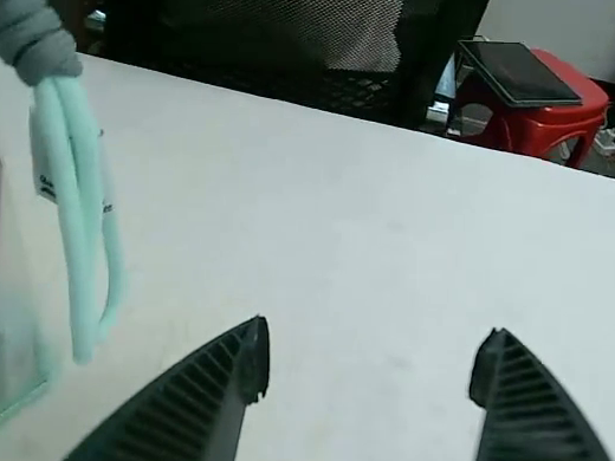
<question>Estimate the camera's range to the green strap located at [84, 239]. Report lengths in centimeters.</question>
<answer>Looks like 17.5 centimeters.</answer>
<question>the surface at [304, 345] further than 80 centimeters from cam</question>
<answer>No.</answer>
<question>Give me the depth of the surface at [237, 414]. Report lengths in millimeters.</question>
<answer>About 113 millimeters.</answer>
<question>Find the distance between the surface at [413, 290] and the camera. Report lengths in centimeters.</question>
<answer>It's roughly 36.1 centimeters from the lens.</answer>
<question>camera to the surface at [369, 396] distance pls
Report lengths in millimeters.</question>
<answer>302 millimeters or so.</answer>
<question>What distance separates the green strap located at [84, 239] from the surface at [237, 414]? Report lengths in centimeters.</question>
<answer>About 9.2 centimeters apart.</answer>
